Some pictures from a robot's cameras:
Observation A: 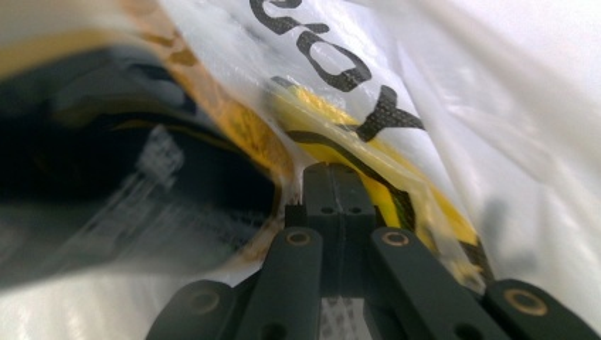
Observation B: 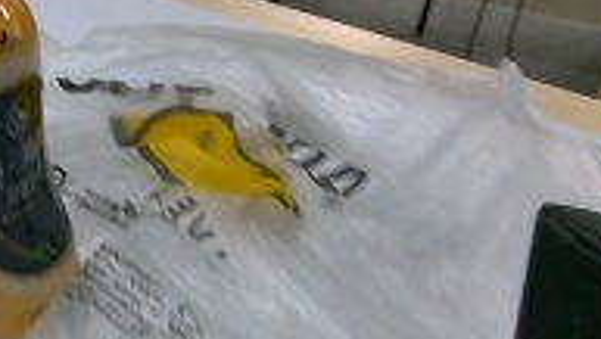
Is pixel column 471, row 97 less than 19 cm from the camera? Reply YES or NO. NO
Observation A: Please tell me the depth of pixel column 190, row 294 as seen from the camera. Roughly 5.8 cm.
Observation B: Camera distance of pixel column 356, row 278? Roughly 28.8 cm.
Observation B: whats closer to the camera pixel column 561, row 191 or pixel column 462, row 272 Pixel column 462, row 272, I think.
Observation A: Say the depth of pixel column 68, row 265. About 11.5 cm from the camera.
